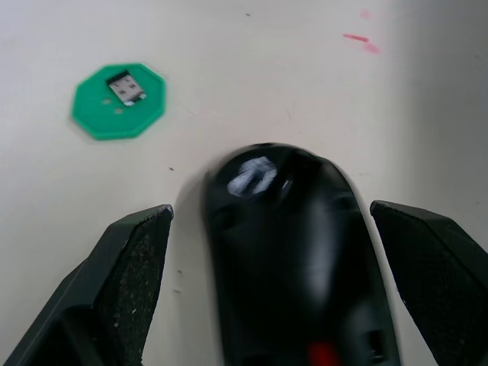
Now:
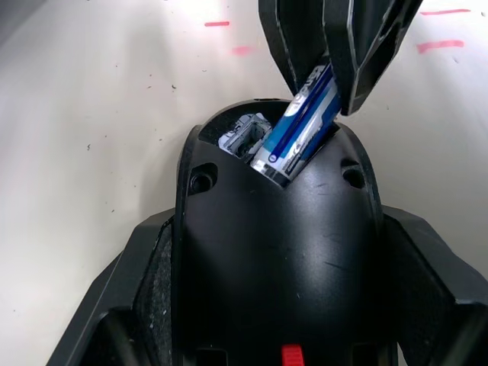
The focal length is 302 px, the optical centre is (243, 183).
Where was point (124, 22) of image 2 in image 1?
out of view
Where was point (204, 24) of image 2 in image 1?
out of view
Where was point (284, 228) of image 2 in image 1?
moved
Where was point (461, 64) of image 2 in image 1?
out of view
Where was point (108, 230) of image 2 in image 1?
out of view
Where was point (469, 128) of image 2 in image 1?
out of view
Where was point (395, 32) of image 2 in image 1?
out of view
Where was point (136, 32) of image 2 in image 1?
out of view
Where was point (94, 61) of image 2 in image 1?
out of view
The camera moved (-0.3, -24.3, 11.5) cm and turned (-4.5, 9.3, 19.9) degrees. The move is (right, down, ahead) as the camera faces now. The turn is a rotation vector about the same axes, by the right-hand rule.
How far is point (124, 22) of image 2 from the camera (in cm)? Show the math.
Match in image 1: out of view, so can't triangulate
Depth by eye ≈ 14.5 cm
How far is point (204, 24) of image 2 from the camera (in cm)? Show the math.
Match in image 1: out of view, so can't triangulate
Depth by eye ≈ 14.3 cm
